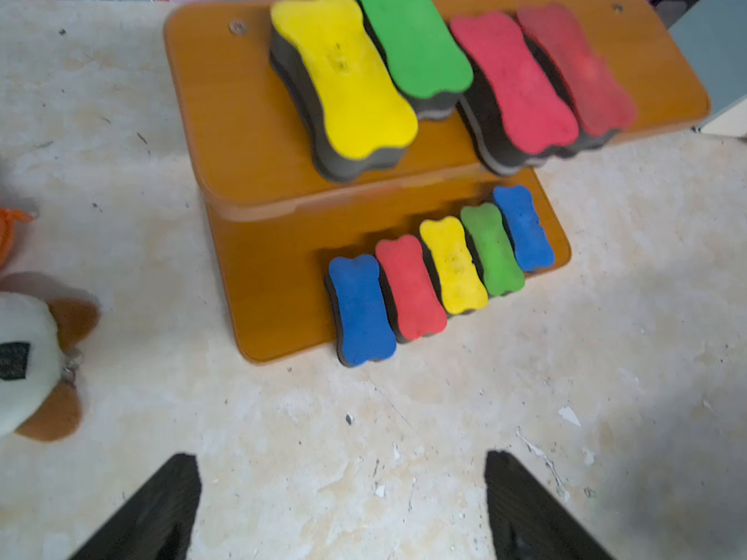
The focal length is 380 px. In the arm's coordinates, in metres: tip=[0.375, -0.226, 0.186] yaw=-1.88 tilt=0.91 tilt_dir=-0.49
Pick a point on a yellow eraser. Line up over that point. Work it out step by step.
Yellow eraser: at (443, 234)
Where the gripper would land: (289, 452)
Gap right in the image: about 0.106 m
Gap up in the image: about 0.143 m
Image right, in the arm's axes = (cos(yaw), sin(yaw)) = (cos(-1.88), sin(-1.88)) = (-0.304, -0.953)
Image up, in the arm's axes = (-sin(yaw), cos(yaw)) = (0.953, -0.304)
Move = gap right * image right + gap up * image up = 0.106 * (-0.304, -0.953) + 0.143 * (0.953, -0.304) = (0.104, -0.144) m
Goal = tip + move = (0.375, -0.226) + (0.104, -0.144) = (0.479, -0.370) m
Length of the move = sqrt(0.104^2 + (-0.144)^2) = 0.178 m
Lined up before moving (within 0.02 m)? 0.178 >= 0.02, so no
